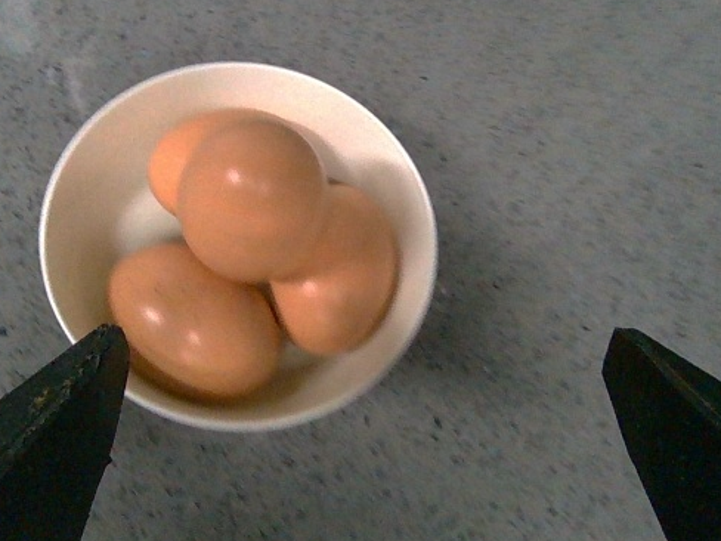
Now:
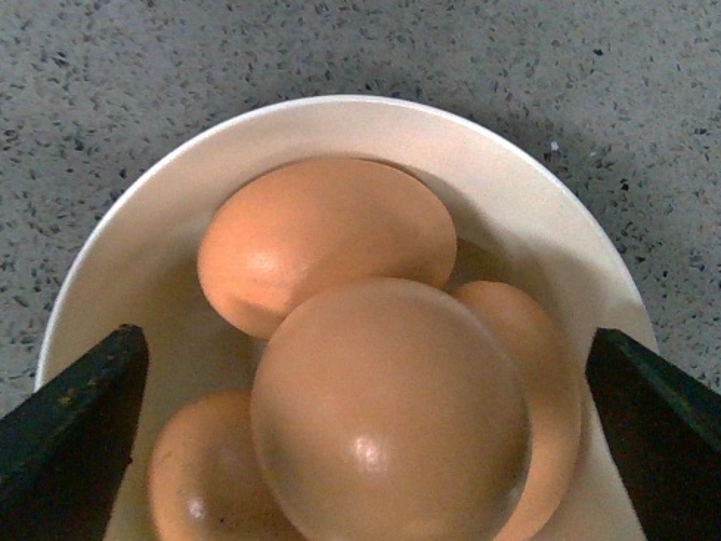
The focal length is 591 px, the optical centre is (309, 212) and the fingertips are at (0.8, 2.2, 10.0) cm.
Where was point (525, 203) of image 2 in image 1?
[353, 132]
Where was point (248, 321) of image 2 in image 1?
[172, 193]
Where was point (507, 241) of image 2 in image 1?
[349, 165]
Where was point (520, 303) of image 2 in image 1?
[353, 194]
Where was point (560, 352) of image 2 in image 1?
[379, 221]
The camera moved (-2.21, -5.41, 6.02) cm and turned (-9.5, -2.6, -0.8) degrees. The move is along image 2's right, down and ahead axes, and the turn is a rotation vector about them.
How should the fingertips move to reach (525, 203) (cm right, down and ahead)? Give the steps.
Same point in image 1: (353, 132)
Lens distortion: small
Without the rotation = (353, 132) rotated by (9.5, 2.6, 0.8) degrees = (384, 29)
Shift in y = 29 − 203 = -174 px
Pixels from centre = 29 − 212 = -183 px
Depth = (focal length × move down − pixels from centre × move ahead) / shift = (591 × (-5.41) − (-183) × 6.02) / (-174) = (-3197.31 − (-1101.66)) / (-174) = -2095.65 / (-174) = 12.0 cm
Right of the camera = (x − centre x) × depth / focal length = (525 − 309) × 12.0 / 591 = 4.4 cm
Down from the camera = (y − centre y) × depth / focal length = (203 − 212) × 12.0 / 591 = -0.2 cm
Offset = (right, down, depth) − fingertips = (4.4, -0.2, 12.0) − (0.8, 2.2, 10.0) = (3.6, -2.4, 2.0) cm
Between the fingers? no
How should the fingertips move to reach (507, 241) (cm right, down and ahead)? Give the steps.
Same point in image 1: (349, 165)
Lens distortion: small
Without the rotation = (349, 165) rotated by (9.5, 2.6, 0.8) degrees = (379, 64)
Shift in y = 64 − 241 = -177 px
Pixels from centre = 64 − 212 = -148 px
Depth = (focal length × move down − pixels from centre × move ahead) / shift = (591 × (-5.41) − (-148) × 6.02) / (-177) = (-3197.31 − (-890.96)) / (-177) = -2306.35 / (-177) = 13.0 cm
Right of the camera = (x − centre x) × depth / focal length = (507 − 309) × 13.0 / 591 = 4.4 cm
Down from the camera = (y − centre y) × depth / focal length = (241 − 212) × 13.0 / 591 = 0.6 cm
Offset = (right, down, depth) − fingertips = (4.4, 0.6, 13.0) − (0.8, 2.2, 10.0) = (3.6, -1.6, 3.0) cm
Between the fingers? no
